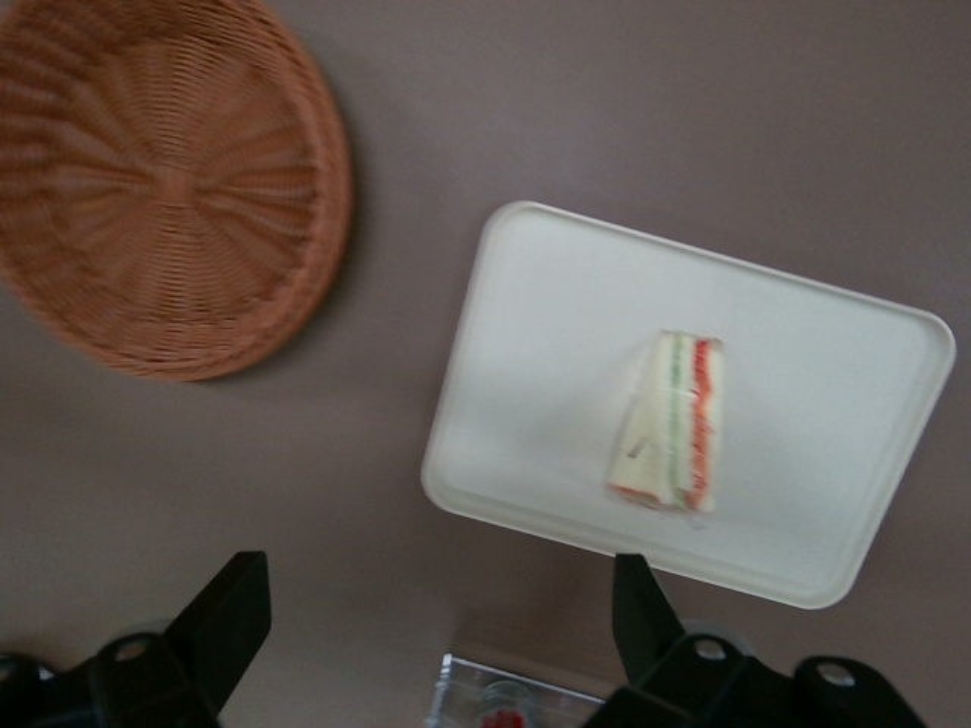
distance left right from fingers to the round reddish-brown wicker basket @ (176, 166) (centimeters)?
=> Left by 23.1 centimeters.
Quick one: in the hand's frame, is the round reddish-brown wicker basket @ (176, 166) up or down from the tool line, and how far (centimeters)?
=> Up by 16.2 centimeters.
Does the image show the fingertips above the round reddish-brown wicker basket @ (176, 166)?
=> No.
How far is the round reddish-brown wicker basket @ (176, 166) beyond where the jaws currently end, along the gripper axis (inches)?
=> 12.9 inches.
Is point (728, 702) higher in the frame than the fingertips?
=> No.
